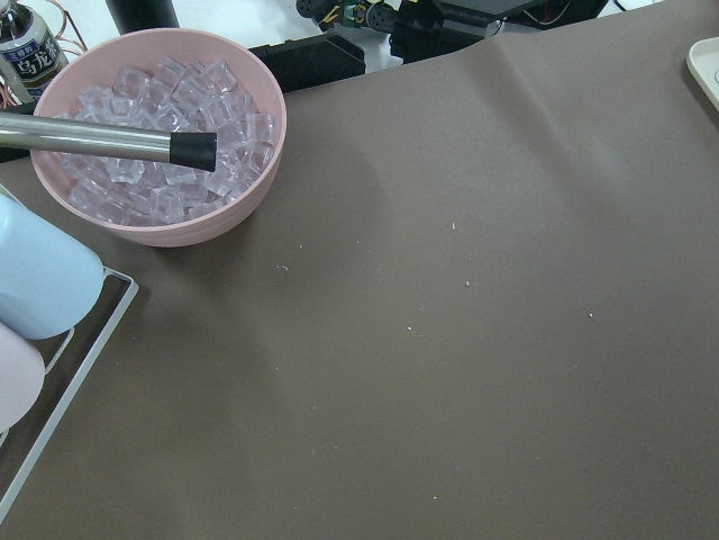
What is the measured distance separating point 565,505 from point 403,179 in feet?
1.047

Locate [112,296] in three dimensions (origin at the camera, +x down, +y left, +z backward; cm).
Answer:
(2.0, 21.3, -45.0)

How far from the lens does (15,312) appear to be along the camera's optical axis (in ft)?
1.059

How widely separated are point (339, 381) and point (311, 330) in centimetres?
5.1

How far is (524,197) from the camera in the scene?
1.705 ft

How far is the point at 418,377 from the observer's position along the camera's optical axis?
0.442 m

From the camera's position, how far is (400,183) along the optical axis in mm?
518

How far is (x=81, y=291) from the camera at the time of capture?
34.8 centimetres

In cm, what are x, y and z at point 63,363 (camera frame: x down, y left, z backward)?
(7.4, 24.2, -42.6)

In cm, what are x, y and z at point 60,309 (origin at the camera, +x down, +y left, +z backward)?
(2.4, 19.5, -33.9)

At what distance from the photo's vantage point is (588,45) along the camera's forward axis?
608 mm

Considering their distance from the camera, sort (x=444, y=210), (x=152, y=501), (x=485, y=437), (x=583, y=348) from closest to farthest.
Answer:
1. (x=152, y=501)
2. (x=485, y=437)
3. (x=583, y=348)
4. (x=444, y=210)

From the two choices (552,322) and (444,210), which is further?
(444,210)

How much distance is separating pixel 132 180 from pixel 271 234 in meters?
0.126

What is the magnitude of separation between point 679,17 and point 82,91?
67.6cm

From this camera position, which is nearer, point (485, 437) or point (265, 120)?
point (485, 437)

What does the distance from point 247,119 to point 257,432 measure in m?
0.269

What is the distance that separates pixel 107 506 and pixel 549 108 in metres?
0.558

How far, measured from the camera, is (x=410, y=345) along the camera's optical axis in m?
0.452

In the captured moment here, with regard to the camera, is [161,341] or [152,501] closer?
[152,501]

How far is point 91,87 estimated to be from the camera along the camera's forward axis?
45.0 cm

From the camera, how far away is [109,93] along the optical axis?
1.464 ft

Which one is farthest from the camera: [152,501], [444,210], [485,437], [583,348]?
[444,210]
